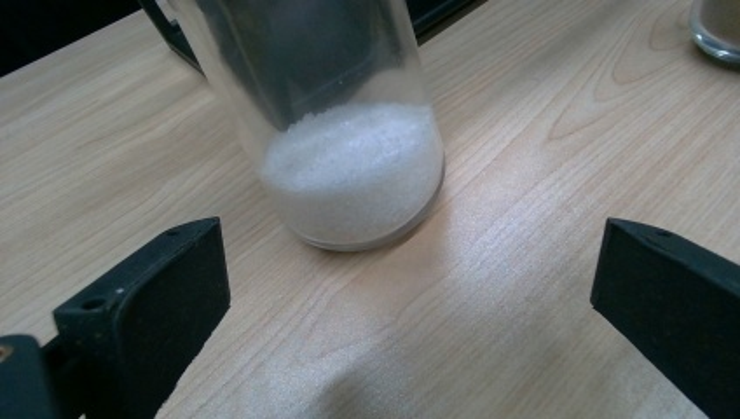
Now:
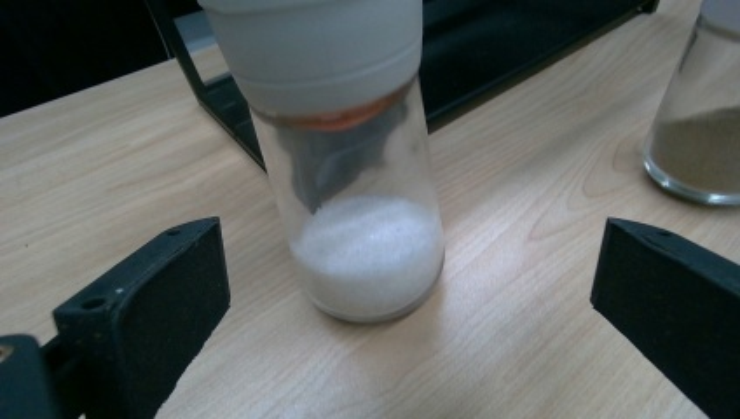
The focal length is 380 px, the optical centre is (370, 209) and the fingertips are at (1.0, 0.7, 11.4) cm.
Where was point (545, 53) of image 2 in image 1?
out of view
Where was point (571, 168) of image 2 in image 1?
[597, 55]
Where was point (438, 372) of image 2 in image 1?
[447, 299]
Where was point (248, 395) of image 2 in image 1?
[229, 343]
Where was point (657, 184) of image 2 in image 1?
[710, 56]
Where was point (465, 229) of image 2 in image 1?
[470, 138]
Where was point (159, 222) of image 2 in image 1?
[131, 173]
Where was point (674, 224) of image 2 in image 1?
[735, 100]
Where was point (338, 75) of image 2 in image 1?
out of view
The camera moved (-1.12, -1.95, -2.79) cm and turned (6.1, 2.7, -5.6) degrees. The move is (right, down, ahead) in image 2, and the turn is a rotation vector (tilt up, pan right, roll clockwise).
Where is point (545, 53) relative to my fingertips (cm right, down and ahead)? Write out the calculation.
Match in image 1: out of view, so can't triangulate
Estimated depth ≈ 30.1 cm
Right of the camera ≈ 14.0 cm
Down from the camera ≈ -12.5 cm
From the fingertips = (right, down, depth) − fingertips = (14.0, -12.5, 30.1) − (1.0, 0.7, 11.4) = (13.0, -13.2, 18.7) cm
If I closed now, would that point be between the fingertips? no
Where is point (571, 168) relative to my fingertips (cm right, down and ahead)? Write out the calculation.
Match in image 1: (597, 55)
Lens distortion: small
With the camera's turn undone = (597, 55) rotated by (-6.1, -2.7, 5.6) degrees = (578, 124)
Disparity in y = 124 − 168 = -44 px
Pixels from centre = 124 − 209 = -85 px
Depth = (focal length × move down − pixels from centre × move ahead) ÷ disparity = (380 × (-1.95) − (-85) × (-2.79)) ÷ (-44) = (-741 − 237.15) ÷ (-44) = -978.15 ÷ (-44) = 22.2 cm
Right of the camera = (x − centre x) × depth ÷ focal length = (571 − 370) × 22.2 ÷ 380 = 11.7 cm
Down from the camera = (y − centre y) × depth ÷ focal length = (168 − 209) × 22.2 ÷ 380 = -2.4 cm
From the fingertips = (right, down, depth) − fingertips = (11.7, -2.4, 22.2) − (1.0, 0.7, 11.4) = (10.7, -3.1, 10.8) cm
If I closed now, would that point be between the fingertips? no
